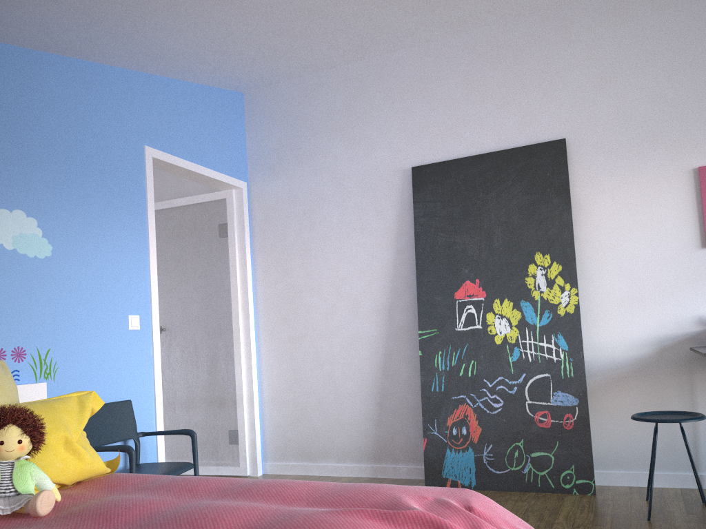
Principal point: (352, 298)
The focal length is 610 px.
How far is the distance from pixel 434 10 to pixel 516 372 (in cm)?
208

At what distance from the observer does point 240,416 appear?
4352 mm

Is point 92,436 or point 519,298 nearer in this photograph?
point 92,436

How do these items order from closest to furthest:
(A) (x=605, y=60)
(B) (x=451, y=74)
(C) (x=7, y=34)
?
(C) (x=7, y=34) < (A) (x=605, y=60) < (B) (x=451, y=74)

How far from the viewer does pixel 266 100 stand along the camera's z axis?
14.8 feet

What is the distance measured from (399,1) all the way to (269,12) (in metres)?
0.67

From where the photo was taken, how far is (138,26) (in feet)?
9.42

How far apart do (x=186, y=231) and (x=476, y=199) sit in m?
2.18

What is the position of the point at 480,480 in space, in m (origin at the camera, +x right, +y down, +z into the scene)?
(0.73, 1.05, 3.53)

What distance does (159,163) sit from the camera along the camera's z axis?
3757 millimetres

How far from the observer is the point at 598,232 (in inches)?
139

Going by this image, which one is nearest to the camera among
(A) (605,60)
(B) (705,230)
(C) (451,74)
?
(B) (705,230)

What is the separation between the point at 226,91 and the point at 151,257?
1.54 meters

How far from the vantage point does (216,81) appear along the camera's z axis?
4.13 meters

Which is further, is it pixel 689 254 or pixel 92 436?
pixel 689 254

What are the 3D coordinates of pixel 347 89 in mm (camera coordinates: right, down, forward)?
(-41, -1446, 4237)

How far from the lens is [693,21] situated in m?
3.36

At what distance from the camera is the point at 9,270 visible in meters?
2.73

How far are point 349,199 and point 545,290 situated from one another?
147cm

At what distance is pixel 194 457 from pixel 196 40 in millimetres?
2172

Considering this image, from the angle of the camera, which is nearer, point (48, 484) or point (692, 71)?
point (48, 484)

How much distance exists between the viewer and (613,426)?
3.45 metres

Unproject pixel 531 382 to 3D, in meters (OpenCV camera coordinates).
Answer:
(1.02, 0.48, 3.48)
